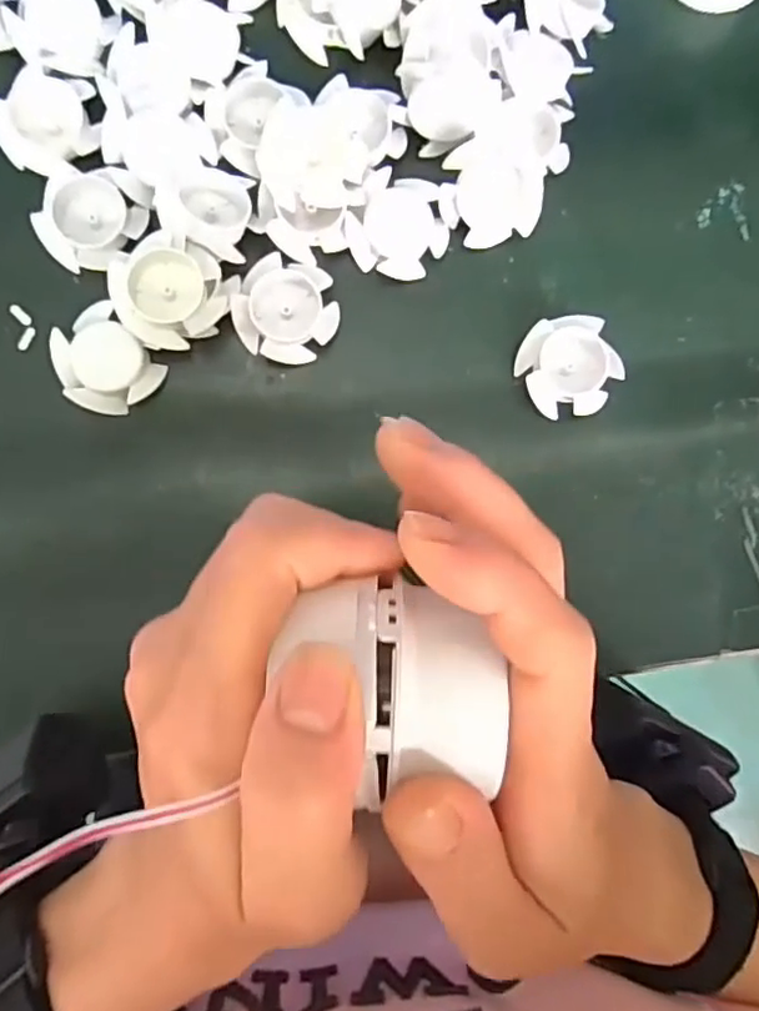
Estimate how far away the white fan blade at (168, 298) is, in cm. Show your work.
Edge pixels: (107, 291), (230, 291)
Physical size: about 4.7 cm
Size in pixels = 230 - 107 = 123 px
Focal length: about 720 px
Depth = focal length * physical size / size in pixels = 720 * 4.7 / 123 = 27.5 cm
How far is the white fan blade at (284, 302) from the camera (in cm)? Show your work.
Edge pixels: (278, 252), (278, 363)
Physical size: about 4.4 cm
Size in pixels = 363 - 252 = 111 px
Depth = focal length * physical size / size in pixels = 720 * 4.4 / 111 = 28.5 cm
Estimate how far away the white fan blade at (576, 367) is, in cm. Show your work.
Edge pixels: (513, 367), (624, 367)
Physical size: about 4.6 cm
Size in pixels = 624 - 513 = 111 px
Depth = focal length * physical size / size in pixels = 720 * 4.6 / 111 = 29.8 cm
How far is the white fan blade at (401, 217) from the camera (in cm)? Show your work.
Edge pixels: (425, 180), (389, 278)
Physical size: about 4.2 cm
Size in pixels = sqrt((425 - 389)^2 + (278 - 180)^2) = 104 px
Depth = focal length * physical size / size in pixels = 720 * 4.2 / 104 = 29.1 cm
